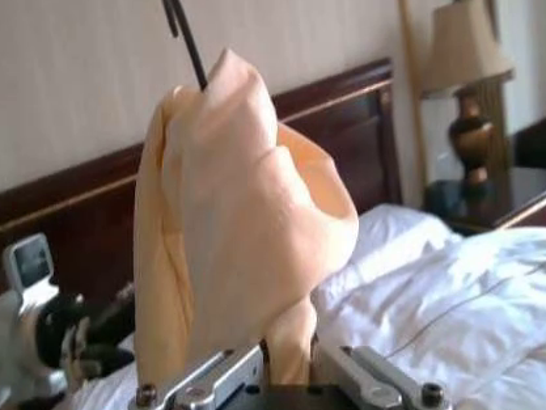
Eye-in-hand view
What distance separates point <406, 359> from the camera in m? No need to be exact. 1.1 m from the camera.
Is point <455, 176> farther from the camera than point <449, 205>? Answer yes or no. Yes.
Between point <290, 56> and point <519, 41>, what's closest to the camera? Point <290, 56>, by the look of it.
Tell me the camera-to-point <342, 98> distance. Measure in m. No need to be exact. The camera is 2.1 m from point <342, 98>.
